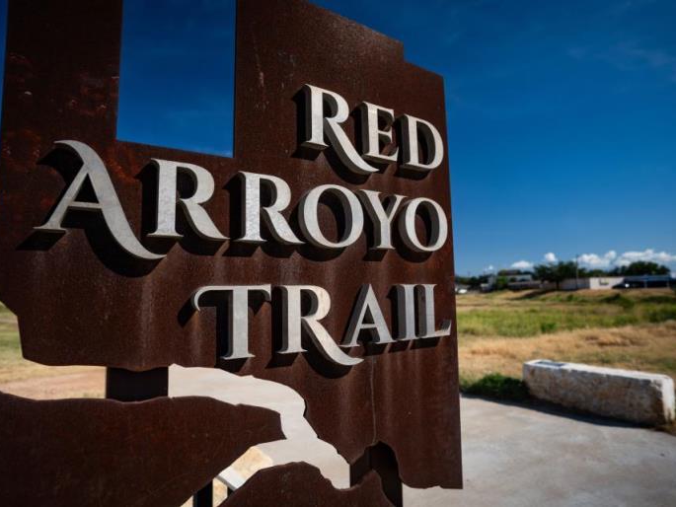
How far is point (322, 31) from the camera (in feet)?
8.03

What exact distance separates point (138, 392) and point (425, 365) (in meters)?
1.61

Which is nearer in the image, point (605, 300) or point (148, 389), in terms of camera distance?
point (148, 389)

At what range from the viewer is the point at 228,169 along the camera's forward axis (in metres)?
2.03

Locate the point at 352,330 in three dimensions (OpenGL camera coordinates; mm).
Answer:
(79, -410, -2306)

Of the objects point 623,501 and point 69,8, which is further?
point 623,501

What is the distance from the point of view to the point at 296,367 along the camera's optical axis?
83.0 inches

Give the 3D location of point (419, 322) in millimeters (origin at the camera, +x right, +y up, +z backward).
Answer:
(501, -418, -2650)

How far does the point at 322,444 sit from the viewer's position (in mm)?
6452

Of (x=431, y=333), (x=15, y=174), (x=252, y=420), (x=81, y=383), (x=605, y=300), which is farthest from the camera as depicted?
(x=605, y=300)

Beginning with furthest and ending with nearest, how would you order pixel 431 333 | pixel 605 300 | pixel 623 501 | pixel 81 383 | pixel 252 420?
pixel 605 300, pixel 81 383, pixel 623 501, pixel 431 333, pixel 252 420

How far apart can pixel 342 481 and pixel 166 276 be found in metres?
4.38

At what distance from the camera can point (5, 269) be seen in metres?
1.56

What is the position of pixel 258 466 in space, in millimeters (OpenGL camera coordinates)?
(-923, -2462, -5048)

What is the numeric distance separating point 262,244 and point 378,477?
1401 millimetres

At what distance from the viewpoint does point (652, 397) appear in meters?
7.12

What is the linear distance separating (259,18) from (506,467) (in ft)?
19.5

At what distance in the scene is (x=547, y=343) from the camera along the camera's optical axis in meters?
15.9

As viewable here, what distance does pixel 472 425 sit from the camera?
7.49 m

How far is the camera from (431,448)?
2.61 metres

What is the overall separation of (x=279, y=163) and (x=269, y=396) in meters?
7.76

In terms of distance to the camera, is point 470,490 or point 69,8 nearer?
point 69,8

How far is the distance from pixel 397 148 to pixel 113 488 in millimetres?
2199
